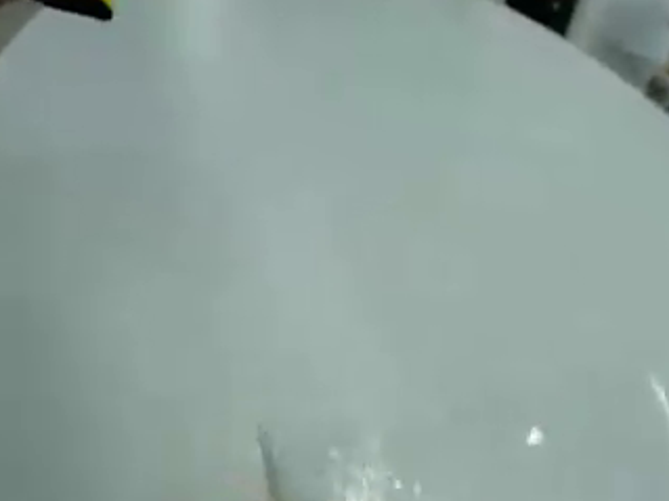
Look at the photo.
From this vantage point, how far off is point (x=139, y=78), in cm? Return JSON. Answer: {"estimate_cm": 32.0}
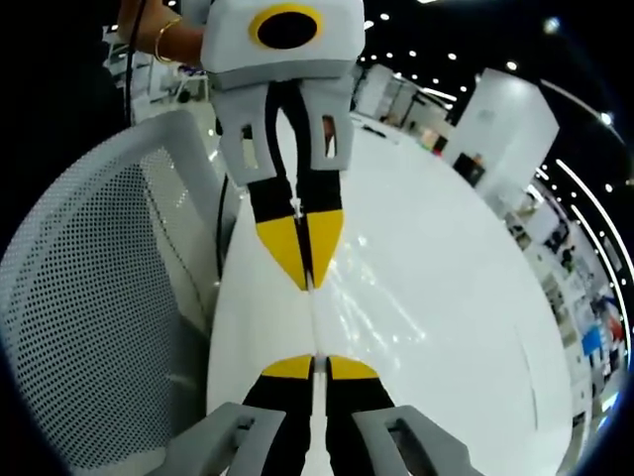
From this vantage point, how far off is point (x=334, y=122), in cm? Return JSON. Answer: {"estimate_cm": 9.3}
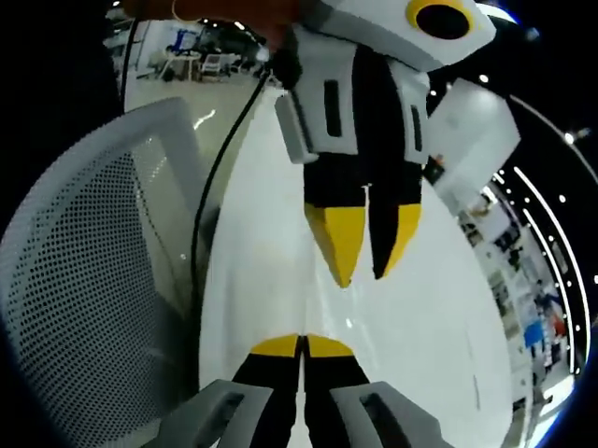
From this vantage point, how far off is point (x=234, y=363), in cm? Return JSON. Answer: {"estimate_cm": 15.2}
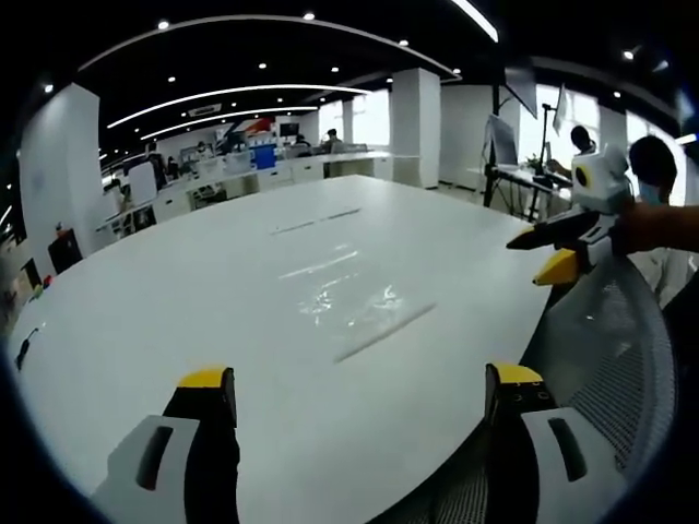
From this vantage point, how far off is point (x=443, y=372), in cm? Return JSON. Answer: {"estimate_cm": 22.5}
